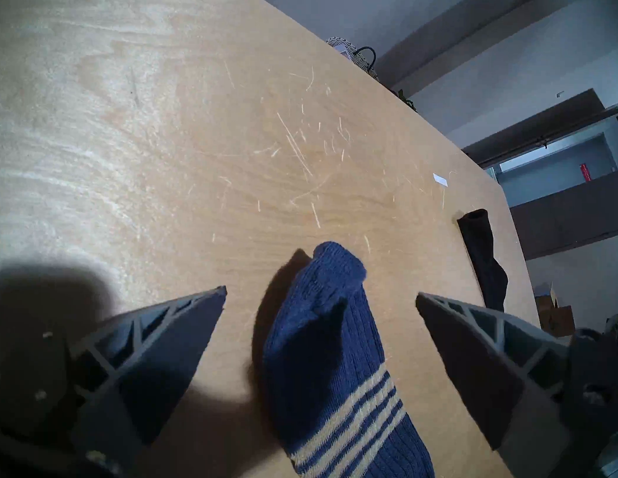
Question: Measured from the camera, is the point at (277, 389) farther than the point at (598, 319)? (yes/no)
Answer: no

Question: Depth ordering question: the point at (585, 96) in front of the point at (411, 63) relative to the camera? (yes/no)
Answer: no

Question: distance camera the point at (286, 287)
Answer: 0.5 ft

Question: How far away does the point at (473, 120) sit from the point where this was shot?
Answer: 8.6 ft

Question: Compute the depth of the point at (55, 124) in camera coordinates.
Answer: 0.3 ft

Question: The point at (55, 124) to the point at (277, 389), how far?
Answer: 0.5 ft

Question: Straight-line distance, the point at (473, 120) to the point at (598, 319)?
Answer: 9.4 ft

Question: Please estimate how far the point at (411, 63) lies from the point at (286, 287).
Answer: 7.8 ft

